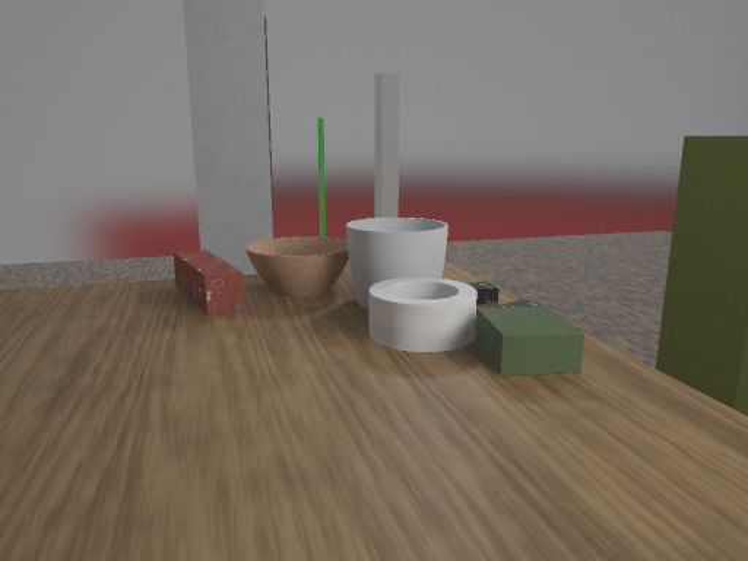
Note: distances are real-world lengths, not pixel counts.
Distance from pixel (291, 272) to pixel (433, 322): 23.7 cm
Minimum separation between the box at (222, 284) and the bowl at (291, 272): 3.0 cm
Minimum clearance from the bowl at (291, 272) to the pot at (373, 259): 0.8 cm
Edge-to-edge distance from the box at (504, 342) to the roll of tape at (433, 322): 0.5 cm
